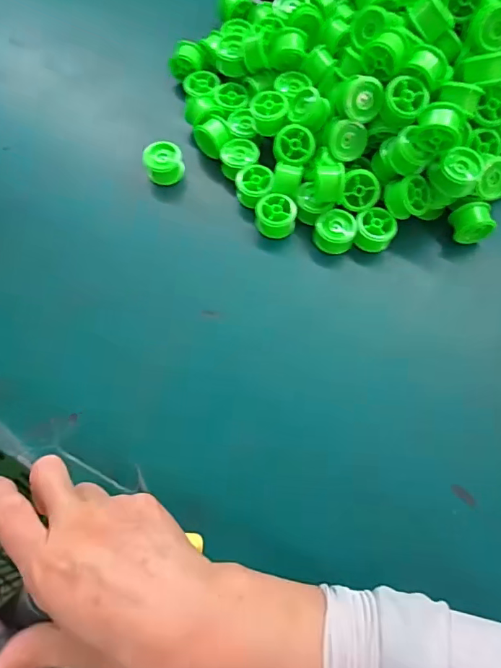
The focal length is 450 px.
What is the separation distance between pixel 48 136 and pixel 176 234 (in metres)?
0.18

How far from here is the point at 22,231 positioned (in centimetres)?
42.4

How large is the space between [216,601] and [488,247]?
361 millimetres

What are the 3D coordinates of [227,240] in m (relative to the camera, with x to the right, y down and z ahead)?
(-0.021, -0.085, 0.412)

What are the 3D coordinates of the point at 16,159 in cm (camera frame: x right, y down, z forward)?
(-23.2, -17.3, 44.9)

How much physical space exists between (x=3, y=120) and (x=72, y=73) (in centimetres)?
8.9

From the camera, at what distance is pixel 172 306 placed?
39.0 centimetres

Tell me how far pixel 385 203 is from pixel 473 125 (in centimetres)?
9.4

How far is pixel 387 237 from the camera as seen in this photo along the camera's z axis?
0.39 m

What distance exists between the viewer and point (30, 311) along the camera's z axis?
391 millimetres

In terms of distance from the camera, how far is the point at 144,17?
1.702 feet

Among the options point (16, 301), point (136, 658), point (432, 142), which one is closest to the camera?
point (136, 658)

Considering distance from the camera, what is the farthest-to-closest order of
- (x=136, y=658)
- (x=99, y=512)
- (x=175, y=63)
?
(x=175, y=63)
(x=99, y=512)
(x=136, y=658)

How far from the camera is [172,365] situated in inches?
15.02

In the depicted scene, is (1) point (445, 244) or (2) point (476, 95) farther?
(1) point (445, 244)

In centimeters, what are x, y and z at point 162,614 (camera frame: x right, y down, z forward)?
(-4.4, 14.1, 22.8)

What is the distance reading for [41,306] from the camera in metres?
0.39

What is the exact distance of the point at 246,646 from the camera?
22.2 centimetres

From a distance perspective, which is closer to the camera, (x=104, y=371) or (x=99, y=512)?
(x=99, y=512)

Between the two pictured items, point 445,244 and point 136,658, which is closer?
point 136,658

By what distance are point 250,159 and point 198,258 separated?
0.340 ft

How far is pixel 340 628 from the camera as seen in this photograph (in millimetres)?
222

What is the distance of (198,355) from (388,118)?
25.2 cm
